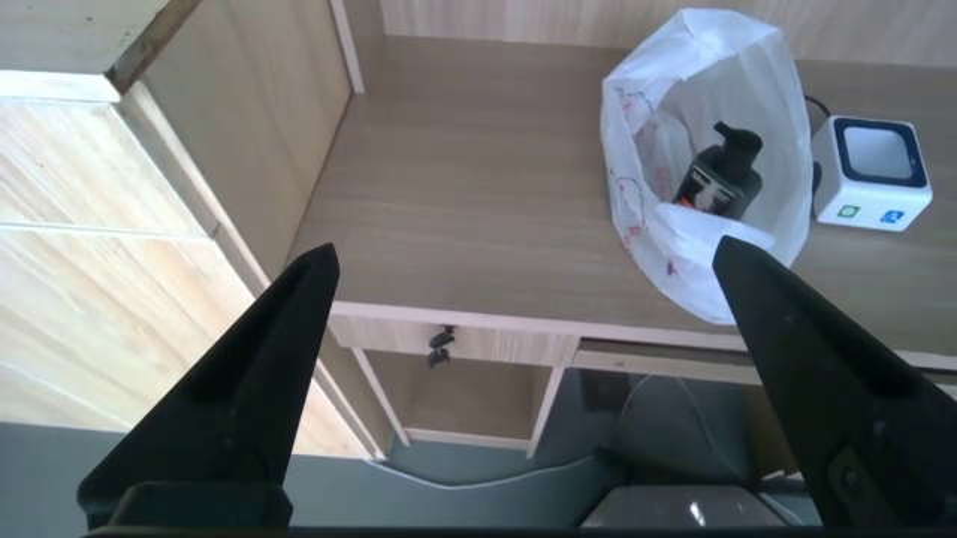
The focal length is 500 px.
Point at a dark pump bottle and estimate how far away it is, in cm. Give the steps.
Location: (719, 189)
Edge pixels: (695, 158), (758, 189)
Apparent size = √((758 - 695)² + (189 - 158)²) = 70 px
Actual size ≈ 6.4 cm
Depth = focal length × actual size / apparent size = 500 × 6.4 / 70 = 45.7 cm
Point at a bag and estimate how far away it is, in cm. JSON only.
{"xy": [709, 73], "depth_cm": 61.1}
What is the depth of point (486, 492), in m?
1.081
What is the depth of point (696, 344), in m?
0.501
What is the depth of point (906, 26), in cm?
68.3
